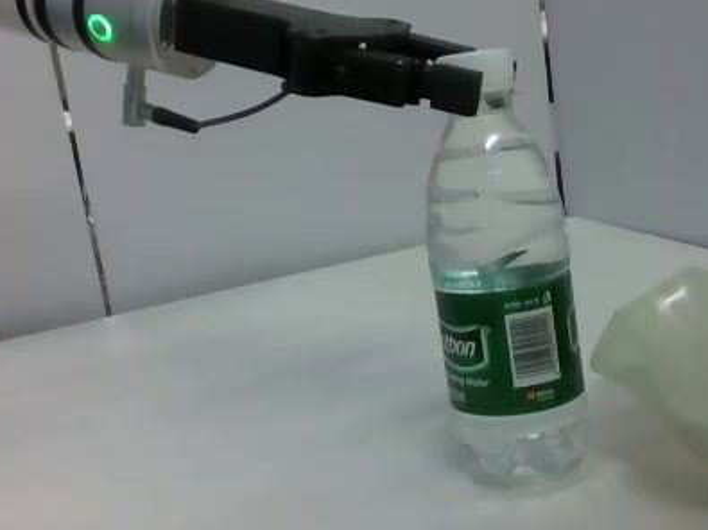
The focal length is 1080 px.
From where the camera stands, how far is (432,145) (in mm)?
926

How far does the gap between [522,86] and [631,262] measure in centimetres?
21.9

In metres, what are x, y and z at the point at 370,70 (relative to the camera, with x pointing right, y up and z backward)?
(0.006, 0.078, -0.433)

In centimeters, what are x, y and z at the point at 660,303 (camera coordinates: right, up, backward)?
(14.7, -1.9, -51.4)

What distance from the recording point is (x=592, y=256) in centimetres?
82.3

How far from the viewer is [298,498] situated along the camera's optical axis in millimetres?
493

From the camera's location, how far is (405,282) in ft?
2.704

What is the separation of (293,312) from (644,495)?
38.5cm

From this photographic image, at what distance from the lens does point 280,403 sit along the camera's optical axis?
611 millimetres

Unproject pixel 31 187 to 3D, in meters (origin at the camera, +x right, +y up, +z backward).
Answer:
(-0.242, 0.059, -0.842)

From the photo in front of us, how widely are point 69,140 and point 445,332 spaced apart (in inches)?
19.15

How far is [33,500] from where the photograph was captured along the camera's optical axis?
537mm

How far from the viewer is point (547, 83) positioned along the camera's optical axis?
0.941 meters

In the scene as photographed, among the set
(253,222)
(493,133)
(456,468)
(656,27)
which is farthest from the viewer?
(253,222)

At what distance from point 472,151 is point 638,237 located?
0.465m

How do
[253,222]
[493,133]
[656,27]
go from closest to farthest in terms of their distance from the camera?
[493,133] → [656,27] → [253,222]

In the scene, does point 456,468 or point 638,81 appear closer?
point 456,468

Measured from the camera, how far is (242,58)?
45.7 cm

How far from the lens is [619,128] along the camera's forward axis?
863 mm

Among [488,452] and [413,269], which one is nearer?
[488,452]

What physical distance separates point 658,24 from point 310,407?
0.402 meters

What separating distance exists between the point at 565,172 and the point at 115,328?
40.9 cm

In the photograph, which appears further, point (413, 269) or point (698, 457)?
point (413, 269)
